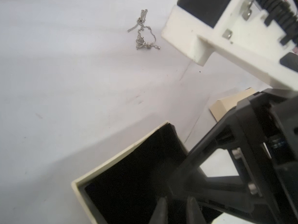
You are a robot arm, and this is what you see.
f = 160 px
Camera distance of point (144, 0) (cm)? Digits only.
30.1
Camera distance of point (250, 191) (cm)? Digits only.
8.5
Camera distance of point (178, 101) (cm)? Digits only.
20.9
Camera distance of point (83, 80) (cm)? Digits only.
18.8
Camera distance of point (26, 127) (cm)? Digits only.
15.2
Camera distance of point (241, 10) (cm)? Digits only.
8.2
